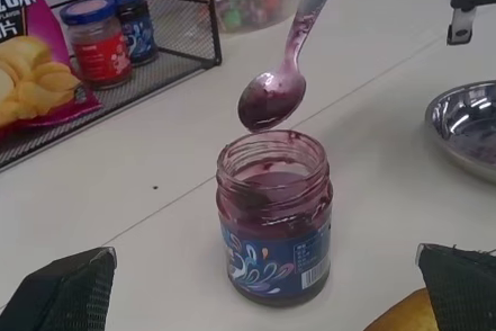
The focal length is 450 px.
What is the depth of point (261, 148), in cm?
22.0
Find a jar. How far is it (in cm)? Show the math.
Location: (272, 173)
Edges: (274, 131), (274, 305)
Span in the image = 305 − 131 = 174 px
True span ≈ 8.9 cm
Distance = focal length × true span / span in the image = 450 × 8.9 / 174 = 23.0 cm
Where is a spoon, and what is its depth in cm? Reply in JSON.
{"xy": [272, 96], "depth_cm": 20.3}
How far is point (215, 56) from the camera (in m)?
0.501
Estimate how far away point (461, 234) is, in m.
0.260
